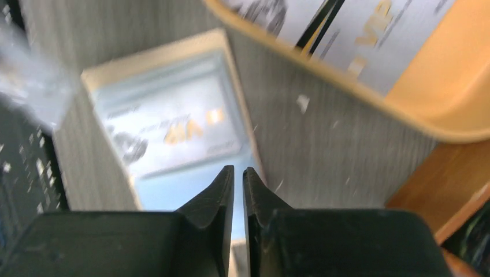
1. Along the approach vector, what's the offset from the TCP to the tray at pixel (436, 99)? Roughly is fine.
0.04 m
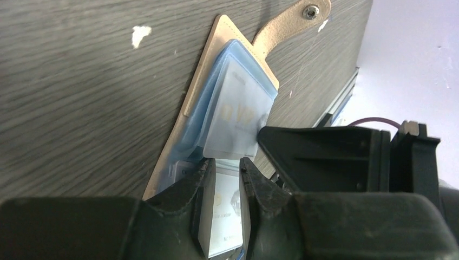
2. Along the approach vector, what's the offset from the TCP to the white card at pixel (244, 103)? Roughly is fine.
0.03 m
